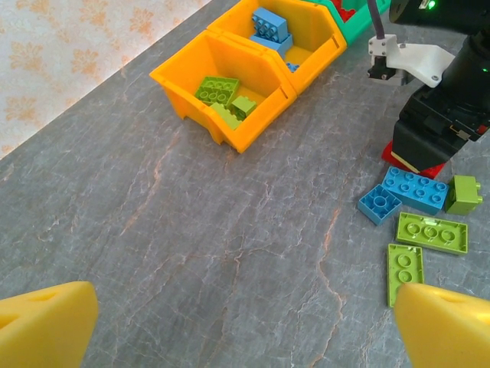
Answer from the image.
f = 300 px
If you cut out the small light blue brick at x=271, y=27 and the small green brick at x=406, y=264 and pasted them in a row reversing their left-to-right order, which would be leftmost, the small light blue brick at x=271, y=27 or the small green brick at x=406, y=264? the small green brick
Moving the center of a region of interest from the small green brick at x=406, y=264 over to the small light blue brick at x=271, y=27, is the horizontal move to the right or left? left
If the small light blue brick at x=271, y=27 gets picked up only if it is not farther from the camera than the small green brick at x=406, y=264, does the small light blue brick at x=271, y=27 get picked up? no
